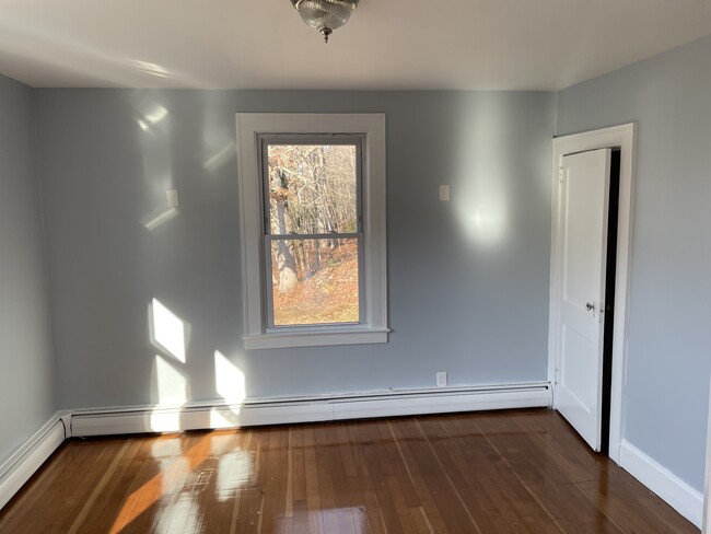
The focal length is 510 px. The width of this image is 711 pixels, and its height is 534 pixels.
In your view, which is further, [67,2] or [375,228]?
[375,228]

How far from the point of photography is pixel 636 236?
2828 millimetres

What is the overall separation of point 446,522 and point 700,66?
2491 mm

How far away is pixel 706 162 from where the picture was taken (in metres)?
2.37

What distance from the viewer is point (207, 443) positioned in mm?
3379

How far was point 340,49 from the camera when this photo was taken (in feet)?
8.32

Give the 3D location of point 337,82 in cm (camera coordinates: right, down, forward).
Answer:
(-11, -117, 324)

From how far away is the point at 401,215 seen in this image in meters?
3.60

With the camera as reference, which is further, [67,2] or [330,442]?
[330,442]

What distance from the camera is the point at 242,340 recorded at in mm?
3564

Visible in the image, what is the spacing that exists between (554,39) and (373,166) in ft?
4.66

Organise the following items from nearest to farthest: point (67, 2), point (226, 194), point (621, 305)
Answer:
point (67, 2) → point (621, 305) → point (226, 194)

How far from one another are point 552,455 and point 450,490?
2.59 ft

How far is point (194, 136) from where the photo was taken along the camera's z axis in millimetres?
3377

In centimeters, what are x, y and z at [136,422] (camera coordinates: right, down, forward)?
(-151, 107, 350)

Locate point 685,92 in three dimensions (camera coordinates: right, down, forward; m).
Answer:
(1.60, -0.85, 2.47)

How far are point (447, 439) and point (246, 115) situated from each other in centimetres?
253

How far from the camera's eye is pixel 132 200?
3.37 m

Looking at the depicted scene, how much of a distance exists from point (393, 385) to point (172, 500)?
1.66 m

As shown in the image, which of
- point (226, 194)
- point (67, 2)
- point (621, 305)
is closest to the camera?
point (67, 2)

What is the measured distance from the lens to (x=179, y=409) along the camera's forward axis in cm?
353

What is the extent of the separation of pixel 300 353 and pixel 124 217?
151 cm

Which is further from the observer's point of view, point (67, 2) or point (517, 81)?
point (517, 81)
